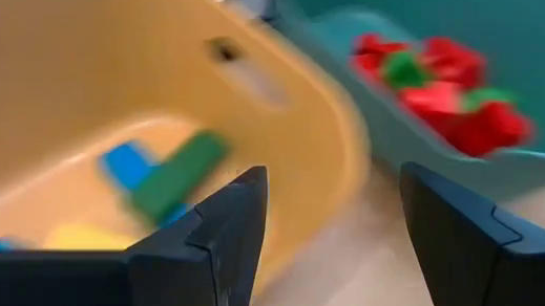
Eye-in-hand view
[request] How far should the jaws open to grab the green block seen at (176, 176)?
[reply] 0.026 meters
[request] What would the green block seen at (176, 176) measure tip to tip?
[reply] 0.071 meters
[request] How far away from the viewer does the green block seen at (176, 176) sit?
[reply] 0.220 meters
